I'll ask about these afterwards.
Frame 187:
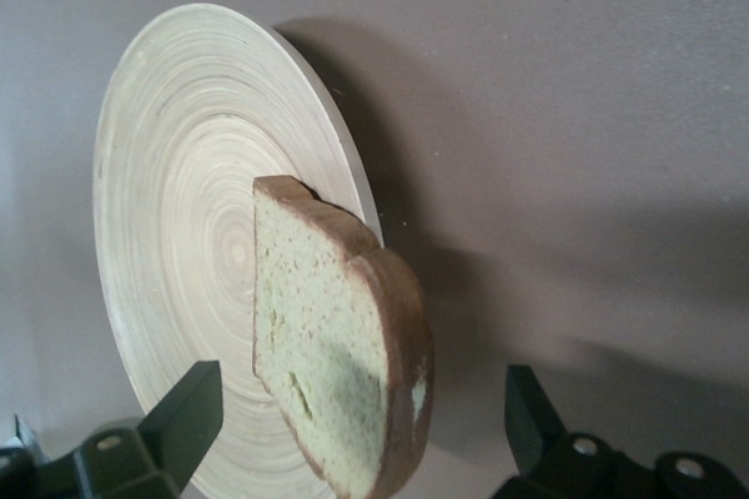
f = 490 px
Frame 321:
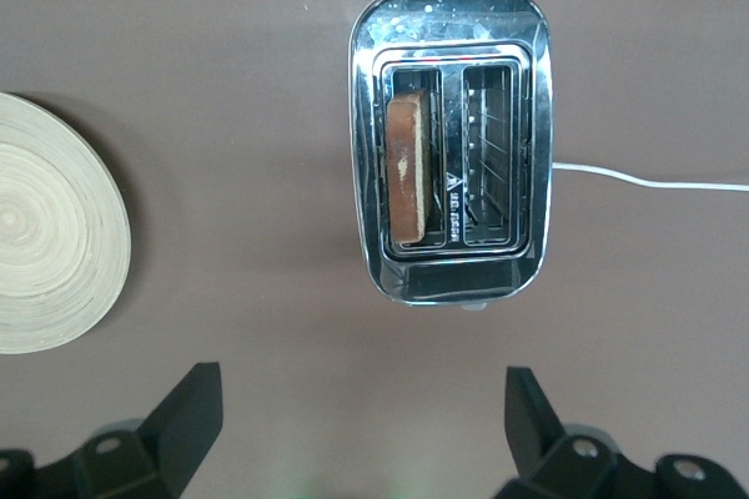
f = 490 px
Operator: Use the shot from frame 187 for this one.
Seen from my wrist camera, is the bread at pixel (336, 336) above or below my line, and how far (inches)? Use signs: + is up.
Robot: 0.2
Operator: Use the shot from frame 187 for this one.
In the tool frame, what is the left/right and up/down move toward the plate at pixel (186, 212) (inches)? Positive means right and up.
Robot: -5.6, 1.2
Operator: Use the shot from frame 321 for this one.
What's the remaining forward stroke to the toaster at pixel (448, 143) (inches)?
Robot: 8.4
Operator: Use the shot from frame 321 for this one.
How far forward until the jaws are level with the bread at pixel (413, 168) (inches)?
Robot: 6.4
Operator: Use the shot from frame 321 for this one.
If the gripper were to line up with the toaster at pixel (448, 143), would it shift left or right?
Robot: right
